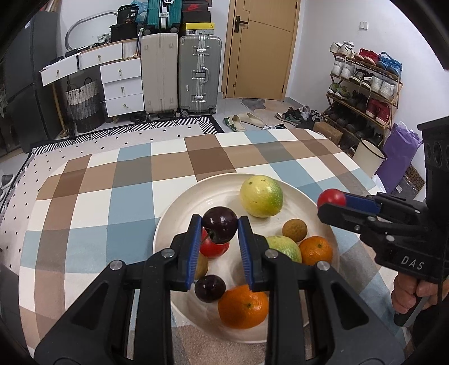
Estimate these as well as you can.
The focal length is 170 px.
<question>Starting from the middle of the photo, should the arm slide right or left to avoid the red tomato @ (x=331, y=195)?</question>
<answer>Left</answer>
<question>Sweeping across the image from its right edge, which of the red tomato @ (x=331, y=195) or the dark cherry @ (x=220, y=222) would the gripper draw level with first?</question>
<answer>The red tomato</answer>
